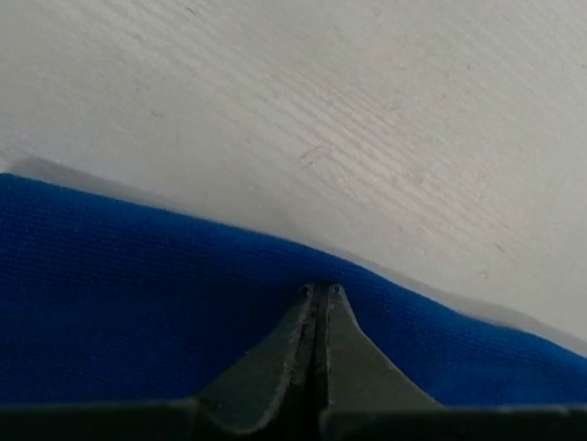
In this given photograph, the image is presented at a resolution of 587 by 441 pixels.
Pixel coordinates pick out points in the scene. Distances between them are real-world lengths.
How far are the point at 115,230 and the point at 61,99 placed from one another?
0.113 ft

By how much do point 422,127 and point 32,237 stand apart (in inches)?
4.14

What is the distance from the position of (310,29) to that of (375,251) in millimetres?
65

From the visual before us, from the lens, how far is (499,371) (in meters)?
0.165

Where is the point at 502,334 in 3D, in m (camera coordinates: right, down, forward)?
(0.066, 0.036, 0.163)

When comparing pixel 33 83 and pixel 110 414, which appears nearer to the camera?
pixel 110 414

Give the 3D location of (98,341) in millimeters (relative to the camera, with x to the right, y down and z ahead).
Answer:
(-49, 31, 144)

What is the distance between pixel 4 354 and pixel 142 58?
0.265 feet

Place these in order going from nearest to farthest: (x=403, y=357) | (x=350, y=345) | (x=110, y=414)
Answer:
(x=110, y=414), (x=350, y=345), (x=403, y=357)

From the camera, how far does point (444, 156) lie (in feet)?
0.507

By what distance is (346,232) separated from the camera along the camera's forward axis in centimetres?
15.3

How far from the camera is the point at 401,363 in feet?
0.522

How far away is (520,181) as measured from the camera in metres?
0.160

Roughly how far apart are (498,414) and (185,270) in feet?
0.383

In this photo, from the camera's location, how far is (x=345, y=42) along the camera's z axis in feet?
0.476

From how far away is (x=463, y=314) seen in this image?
6.39 inches

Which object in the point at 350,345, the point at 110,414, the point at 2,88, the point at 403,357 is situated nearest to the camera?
the point at 110,414

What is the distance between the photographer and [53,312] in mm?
141

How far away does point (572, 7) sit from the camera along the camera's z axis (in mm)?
154

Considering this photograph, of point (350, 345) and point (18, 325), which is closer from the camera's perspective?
point (350, 345)

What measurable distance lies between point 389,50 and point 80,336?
11.2 cm

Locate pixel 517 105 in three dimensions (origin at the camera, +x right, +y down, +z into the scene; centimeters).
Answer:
(6.8, -3.5, 15.6)

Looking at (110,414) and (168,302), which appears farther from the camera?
(168,302)
